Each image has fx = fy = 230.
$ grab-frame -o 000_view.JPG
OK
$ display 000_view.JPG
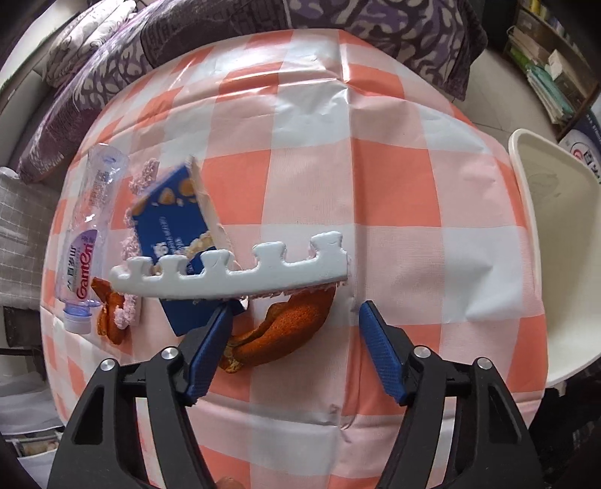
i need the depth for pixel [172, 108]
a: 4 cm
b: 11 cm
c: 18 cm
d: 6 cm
c: 18 cm
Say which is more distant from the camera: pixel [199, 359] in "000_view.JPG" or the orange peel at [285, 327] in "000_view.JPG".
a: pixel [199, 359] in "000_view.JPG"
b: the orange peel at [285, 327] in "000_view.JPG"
b: the orange peel at [285, 327] in "000_view.JPG"
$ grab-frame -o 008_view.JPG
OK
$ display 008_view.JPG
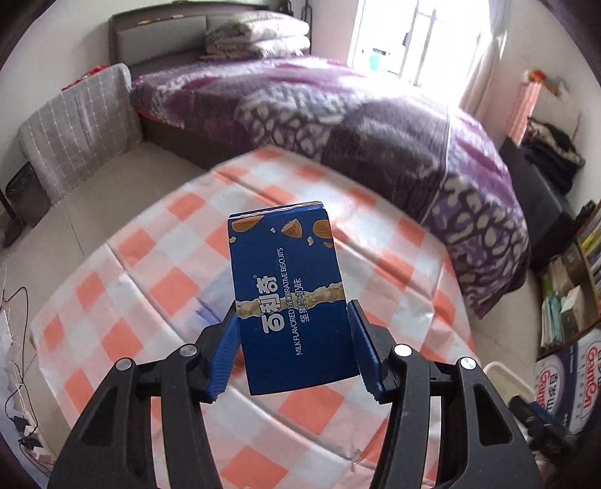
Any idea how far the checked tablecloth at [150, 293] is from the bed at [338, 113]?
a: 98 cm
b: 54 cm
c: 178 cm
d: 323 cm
b: 54 cm
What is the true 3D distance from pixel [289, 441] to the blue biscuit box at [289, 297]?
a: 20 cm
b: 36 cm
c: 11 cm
a: 20 cm
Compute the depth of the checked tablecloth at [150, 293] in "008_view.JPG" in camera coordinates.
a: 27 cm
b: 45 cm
a: 27 cm
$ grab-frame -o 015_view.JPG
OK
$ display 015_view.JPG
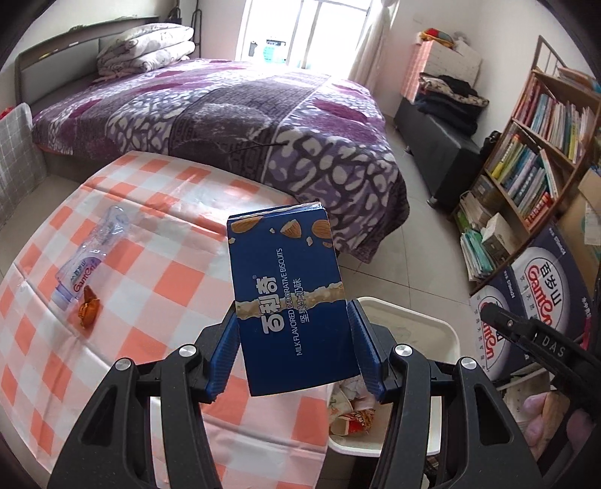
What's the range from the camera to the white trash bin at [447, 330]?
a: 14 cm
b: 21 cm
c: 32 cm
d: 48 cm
c: 32 cm
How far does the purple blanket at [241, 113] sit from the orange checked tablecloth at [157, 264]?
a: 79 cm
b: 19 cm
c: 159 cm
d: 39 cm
d: 39 cm
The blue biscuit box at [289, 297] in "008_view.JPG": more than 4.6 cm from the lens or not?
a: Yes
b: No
a: Yes
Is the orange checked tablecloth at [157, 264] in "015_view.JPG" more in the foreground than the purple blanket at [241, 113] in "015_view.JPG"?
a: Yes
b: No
a: Yes
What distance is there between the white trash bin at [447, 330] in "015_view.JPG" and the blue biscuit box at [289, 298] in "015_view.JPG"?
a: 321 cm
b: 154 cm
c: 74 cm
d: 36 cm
d: 36 cm
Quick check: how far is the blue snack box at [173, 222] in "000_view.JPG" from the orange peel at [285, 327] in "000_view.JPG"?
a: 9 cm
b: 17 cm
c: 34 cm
a: 9 cm
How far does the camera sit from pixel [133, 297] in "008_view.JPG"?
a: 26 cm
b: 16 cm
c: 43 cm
a: 26 cm
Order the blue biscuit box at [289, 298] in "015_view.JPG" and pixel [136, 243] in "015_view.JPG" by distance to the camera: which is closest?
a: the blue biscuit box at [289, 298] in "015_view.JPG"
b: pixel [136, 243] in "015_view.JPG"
a: the blue biscuit box at [289, 298] in "015_view.JPG"
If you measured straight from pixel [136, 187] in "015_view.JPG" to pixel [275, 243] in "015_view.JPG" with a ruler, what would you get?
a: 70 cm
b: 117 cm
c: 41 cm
c: 41 cm
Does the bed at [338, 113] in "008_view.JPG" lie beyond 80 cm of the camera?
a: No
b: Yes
a: No
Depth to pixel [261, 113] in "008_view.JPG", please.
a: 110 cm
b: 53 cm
b: 53 cm
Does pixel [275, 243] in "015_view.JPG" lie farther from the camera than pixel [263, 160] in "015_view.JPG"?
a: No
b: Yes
a: No
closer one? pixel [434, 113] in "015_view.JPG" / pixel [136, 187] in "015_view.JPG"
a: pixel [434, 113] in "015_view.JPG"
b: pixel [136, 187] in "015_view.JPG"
b: pixel [136, 187] in "015_view.JPG"
